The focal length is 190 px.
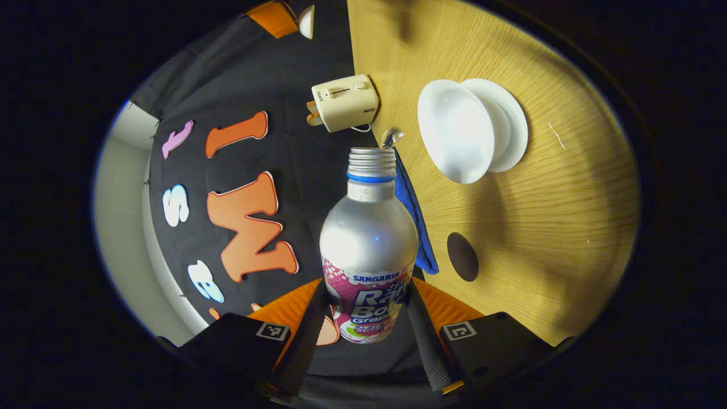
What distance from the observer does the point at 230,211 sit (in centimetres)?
51.0

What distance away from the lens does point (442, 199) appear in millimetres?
260

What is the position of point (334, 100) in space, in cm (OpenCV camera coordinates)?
(-6.6, -28.2, 35.0)

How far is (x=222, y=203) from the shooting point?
0.513 meters

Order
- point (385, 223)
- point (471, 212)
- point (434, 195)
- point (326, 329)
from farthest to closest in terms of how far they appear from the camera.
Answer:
point (326, 329) → point (434, 195) → point (471, 212) → point (385, 223)

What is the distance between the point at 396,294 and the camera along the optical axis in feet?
0.330

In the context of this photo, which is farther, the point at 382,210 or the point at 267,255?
the point at 267,255

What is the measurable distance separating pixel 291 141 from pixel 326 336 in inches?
31.81

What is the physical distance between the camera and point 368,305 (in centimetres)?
9.7

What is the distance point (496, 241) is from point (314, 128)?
2.015 feet

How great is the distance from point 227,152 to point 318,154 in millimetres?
388

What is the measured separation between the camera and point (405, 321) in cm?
50.7

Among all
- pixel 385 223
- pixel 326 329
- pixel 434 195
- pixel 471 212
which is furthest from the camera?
pixel 326 329

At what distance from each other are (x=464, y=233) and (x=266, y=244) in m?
0.534

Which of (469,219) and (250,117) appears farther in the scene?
(250,117)

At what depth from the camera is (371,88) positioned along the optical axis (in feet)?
1.135

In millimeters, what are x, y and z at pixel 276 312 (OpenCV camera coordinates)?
(-50, 69, 80)

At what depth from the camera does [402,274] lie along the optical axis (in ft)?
0.307

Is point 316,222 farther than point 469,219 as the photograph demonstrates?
Yes

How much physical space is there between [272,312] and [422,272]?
516 millimetres

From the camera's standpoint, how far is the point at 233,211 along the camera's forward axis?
20.09 inches

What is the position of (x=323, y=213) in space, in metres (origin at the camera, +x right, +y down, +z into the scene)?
(-0.118, 0.020, 0.530)

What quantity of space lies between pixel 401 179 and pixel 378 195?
31.7 centimetres
